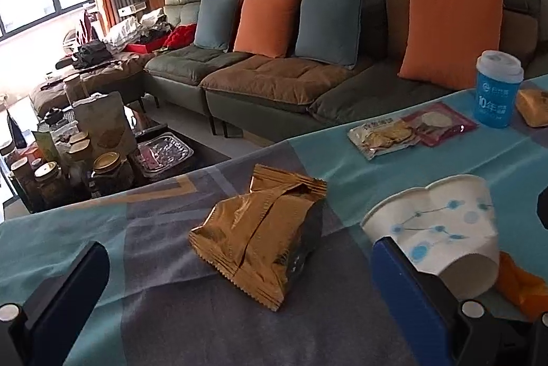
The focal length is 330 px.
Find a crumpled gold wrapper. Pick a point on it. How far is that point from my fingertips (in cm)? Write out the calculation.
Where the fingertips would meet: pixel (237, 234), depth ~ 13.1 cm
Crumpled gold wrapper: pixel (263, 237), depth ~ 19.6 cm
Ahead = object depth - fingertip depth = 19.6 - 13.1 = 6.5 cm
Right of the fingertips ~ 1.6 cm
Down from the fingertips ~ 1.9 cm
Straight-line distance = sqrt(ahead**2 + right**2 + down**2) = sqrt(6.5**2 + 1.6**2 + 1.9**2) = 7.0 cm
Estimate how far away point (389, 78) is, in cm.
119.5
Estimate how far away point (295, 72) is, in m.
1.417
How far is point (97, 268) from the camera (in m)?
0.096
